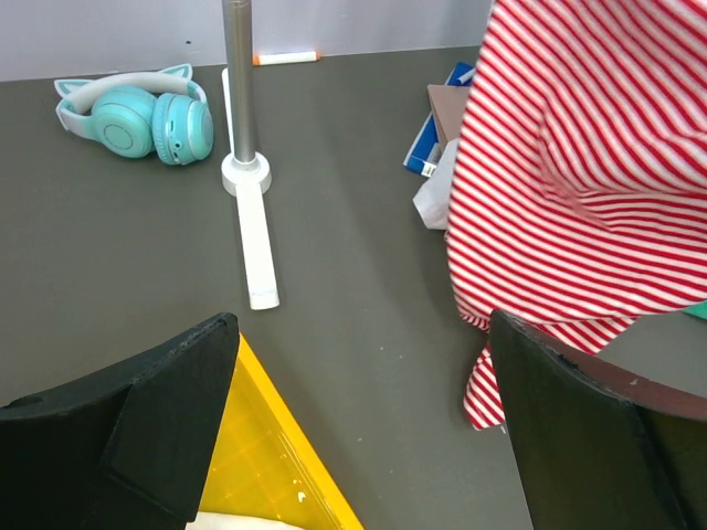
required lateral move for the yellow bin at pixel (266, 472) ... left
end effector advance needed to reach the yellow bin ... 2.4 centimetres
